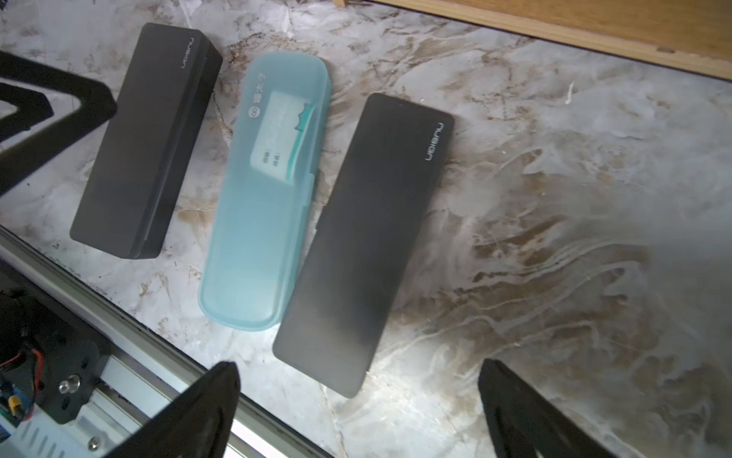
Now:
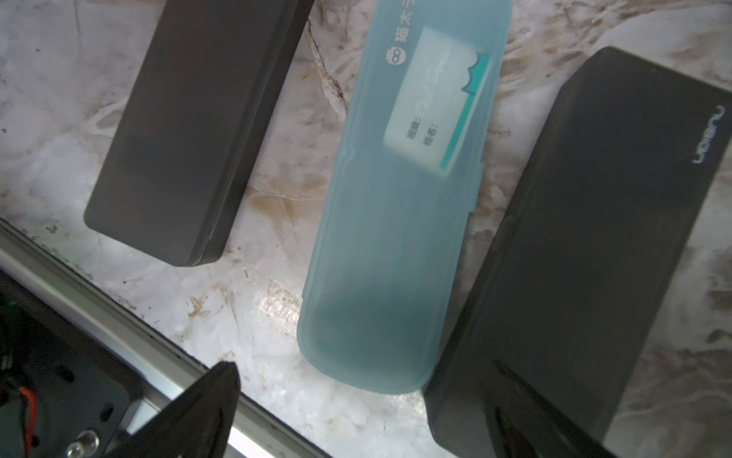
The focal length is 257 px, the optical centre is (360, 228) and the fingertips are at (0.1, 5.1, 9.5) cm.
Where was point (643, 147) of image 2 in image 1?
[395, 153]
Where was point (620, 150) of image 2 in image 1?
[381, 157]
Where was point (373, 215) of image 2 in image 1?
[244, 214]
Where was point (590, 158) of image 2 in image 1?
[364, 164]
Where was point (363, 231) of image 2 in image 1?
[238, 225]
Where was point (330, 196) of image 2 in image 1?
[218, 205]
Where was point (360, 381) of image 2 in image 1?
[238, 324]
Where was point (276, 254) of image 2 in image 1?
[194, 248]
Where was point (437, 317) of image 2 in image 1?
[281, 275]
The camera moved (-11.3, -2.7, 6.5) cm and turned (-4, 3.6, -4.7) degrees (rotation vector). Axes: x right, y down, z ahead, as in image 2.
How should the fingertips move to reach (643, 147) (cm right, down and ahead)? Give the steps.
Match in image 1: (395, 153)
Lens distortion: small
Corrected for the turn = (395, 153) rotated by (4, -3.6, 4.7) degrees = (386, 136)
Shift in x = 386 - 643 = -257 px
Pixels from centre = 386 - 360 = 26 px
Depth = (focal length × move right - pixels from centre × move ahead) / shift = (257 × (-11.3) - 26 × 6.5) / (-257) = (-2904.1 - 169) / (-257) = -3073.1 / (-257) = 12.0 cm
Right of the camera ≈ 13.3 cm
Down from the camera ≈ -3.5 cm
From the fingertips = (right, down, depth) - fingertips = (13.3, -3.5, 12.0) - (0.1, 5.1, 9.5) = (13.2, -8.6, 2.5) cm
Between the fingers? no
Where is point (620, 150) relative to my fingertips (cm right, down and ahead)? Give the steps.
Match in image 1: (381, 157)
Lens distortion: small
Corrected for the turn = (381, 157) rotated by (4, -3.6, 4.7) degrees = (372, 139)
Shift in x = 372 - 620 = -248 px
Pixels from centre = 372 - 360 = 12 px
Depth = (focal length × move right - pixels from centre × move ahead) / shift = (257 × (-11.3) - 12 × 6.5) / (-248) = (-2904.1 - 78) / (-248) = -2982.1 / (-248) = 12.0 cm
Right of the camera ≈ 12.2 cm
Down from the camera ≈ -3.4 cm
From the fingertips = (right, down, depth) - fingertips = (12.2, -3.4, 12.0) - (0.1, 5.1, 9.5) = (12.1, -8.5, 2.5) cm
Between the fingers? no
